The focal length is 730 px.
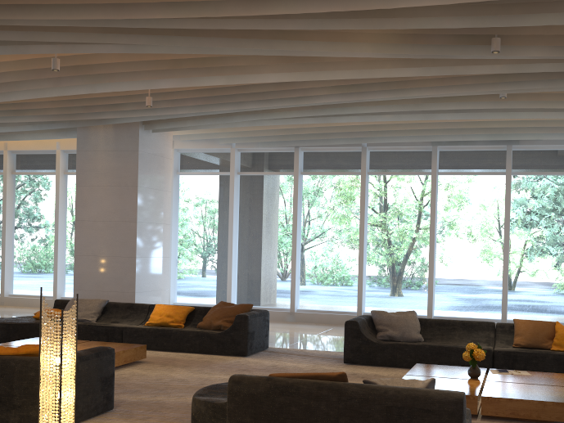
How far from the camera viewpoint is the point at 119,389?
7439 mm

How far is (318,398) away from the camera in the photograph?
16.1 ft

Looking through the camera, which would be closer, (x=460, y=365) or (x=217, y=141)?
(x=460, y=365)

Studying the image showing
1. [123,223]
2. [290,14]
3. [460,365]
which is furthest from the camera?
[123,223]

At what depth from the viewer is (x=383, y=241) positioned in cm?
1420

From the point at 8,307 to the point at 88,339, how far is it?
22.1 feet

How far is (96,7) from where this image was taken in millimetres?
6710

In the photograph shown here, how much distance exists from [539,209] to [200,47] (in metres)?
8.06

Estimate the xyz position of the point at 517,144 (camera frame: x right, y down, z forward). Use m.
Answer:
(4.34, -1.24, 13.23)

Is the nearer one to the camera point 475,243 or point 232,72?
point 232,72

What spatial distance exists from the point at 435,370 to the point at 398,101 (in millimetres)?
4259

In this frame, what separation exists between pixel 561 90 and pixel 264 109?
414cm

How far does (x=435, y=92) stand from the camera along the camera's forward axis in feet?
30.2

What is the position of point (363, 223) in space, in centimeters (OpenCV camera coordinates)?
(160, 24, 1412)

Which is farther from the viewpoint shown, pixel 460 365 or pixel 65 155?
pixel 65 155

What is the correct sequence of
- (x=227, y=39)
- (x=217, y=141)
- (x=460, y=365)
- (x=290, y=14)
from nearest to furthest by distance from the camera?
(x=290, y=14) < (x=227, y=39) < (x=460, y=365) < (x=217, y=141)

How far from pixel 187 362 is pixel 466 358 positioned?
3663 millimetres

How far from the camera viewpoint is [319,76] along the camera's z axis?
8.71 meters

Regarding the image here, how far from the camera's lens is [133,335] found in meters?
10.2

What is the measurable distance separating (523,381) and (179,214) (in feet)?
32.4

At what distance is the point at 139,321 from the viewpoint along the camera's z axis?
35.6 feet

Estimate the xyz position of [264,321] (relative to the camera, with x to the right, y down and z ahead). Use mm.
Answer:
(-244, 1574, 10292)

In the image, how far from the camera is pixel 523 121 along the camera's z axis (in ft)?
40.2
